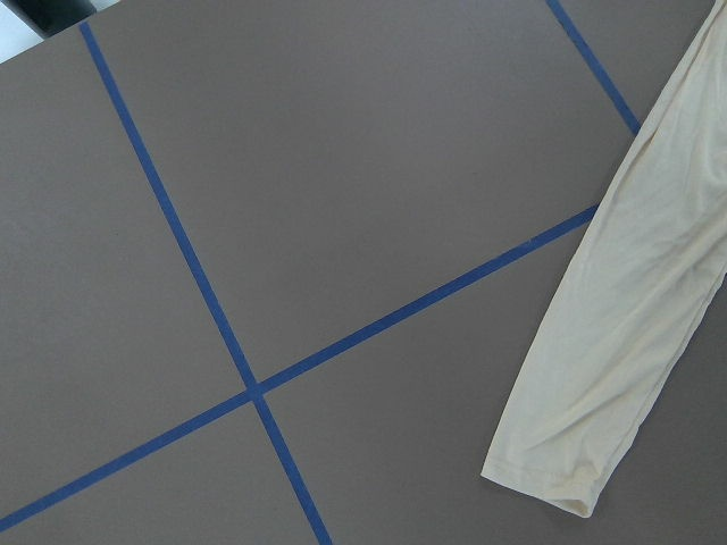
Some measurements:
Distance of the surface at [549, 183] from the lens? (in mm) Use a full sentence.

The distance from the camera to the surface at [549, 183] is 461 mm.

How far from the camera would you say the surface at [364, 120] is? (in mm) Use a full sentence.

The surface at [364, 120] is at a depth of 479 mm.

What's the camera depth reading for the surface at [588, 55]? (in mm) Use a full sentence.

From the viewpoint of this photo, the surface at [588, 55] is 477 mm away.

